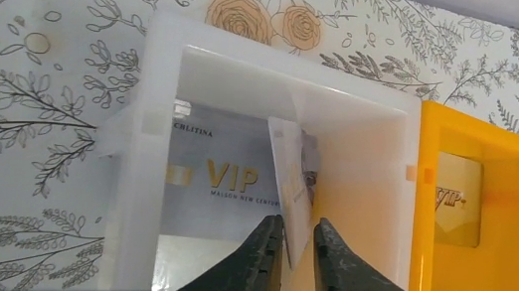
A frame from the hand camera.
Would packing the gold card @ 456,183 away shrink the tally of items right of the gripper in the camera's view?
yes
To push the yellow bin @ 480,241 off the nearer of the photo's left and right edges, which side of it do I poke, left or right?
left
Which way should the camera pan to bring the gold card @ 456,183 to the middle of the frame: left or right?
right
